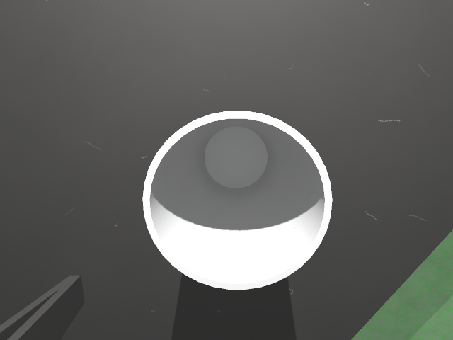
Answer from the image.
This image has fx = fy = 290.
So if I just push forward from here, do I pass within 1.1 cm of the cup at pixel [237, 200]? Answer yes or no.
No.
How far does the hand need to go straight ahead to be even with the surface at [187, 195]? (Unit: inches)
Only counting the approach direction, the surface at [187, 195] is forward of the fingertip plane by 3.7 in.
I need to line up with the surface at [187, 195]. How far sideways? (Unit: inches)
For the fingers to line up with the surface at [187, 195], the hand should shift 1.5 in left.
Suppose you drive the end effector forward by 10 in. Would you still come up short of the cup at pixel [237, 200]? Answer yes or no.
No.
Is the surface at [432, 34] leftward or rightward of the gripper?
The lateral correction needed for the surface at [432, 34] is to the right.
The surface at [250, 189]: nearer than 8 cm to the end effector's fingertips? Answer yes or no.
No.
